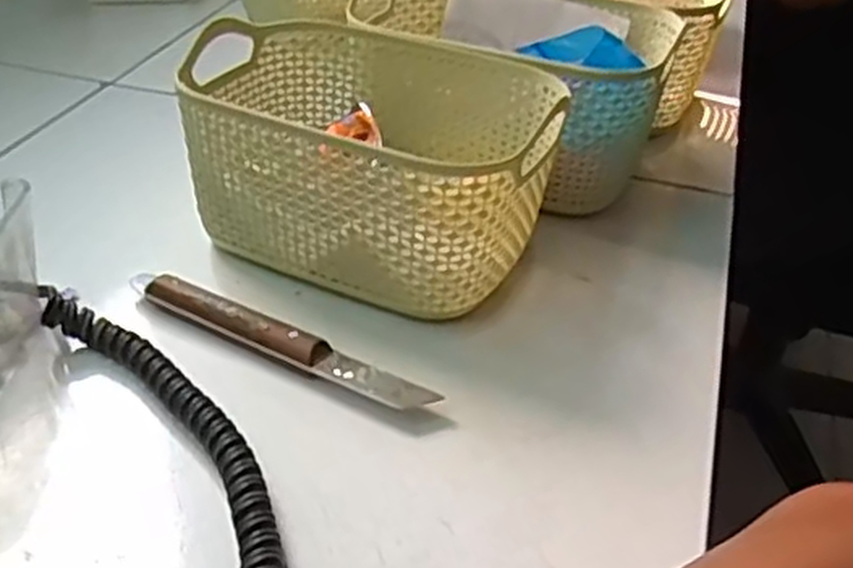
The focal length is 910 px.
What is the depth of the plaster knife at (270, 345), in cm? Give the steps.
Edge pixels: (136, 277), (427, 406)
Real size parallel to the image plane ≈ 13.3 cm
Size in the image = √((427 − 136)² + (406 − 277)²) = 318 px
Depth = focal length × real size ÷ size in the image = 910 × 13.3 ÷ 318 = 38.1 cm
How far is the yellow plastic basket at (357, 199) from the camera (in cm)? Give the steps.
Edge pixels: (177, 104), (543, 204)
Real size parallel to the image plane ≈ 18.1 cm
Size in the image = √((543 − 177)² + (204 − 104)²) = 379 px
Depth = focal length × real size ÷ size in the image = 910 × 18.1 ÷ 379 = 43.5 cm
